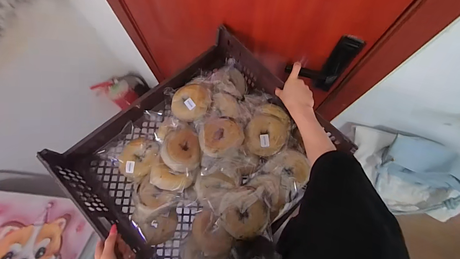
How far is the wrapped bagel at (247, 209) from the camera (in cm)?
54.1
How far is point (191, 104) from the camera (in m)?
0.630
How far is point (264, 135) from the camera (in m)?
0.598
